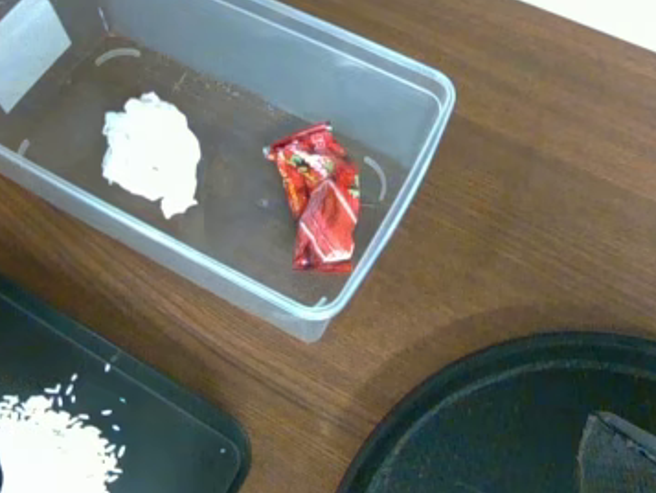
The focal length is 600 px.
[request] i need the depth for the desk near (587, 181)
[reply] The camera is 0.47 m from the desk near (587, 181).
[request] What is the true 3D distance from point (414, 2) to the desk near (587, 181)?
[reply] About 0.22 m.
[request] Of point (392, 409) and point (414, 2), which sits deeper in the scene?
[reply] It would be point (414, 2).
[request] Which is the more distant of point (101, 392) and point (370, 190)?
[reply] It would be point (370, 190).
[request] Please report the distance between the lens and point (454, 162).
[reply] Around 0.48 m.
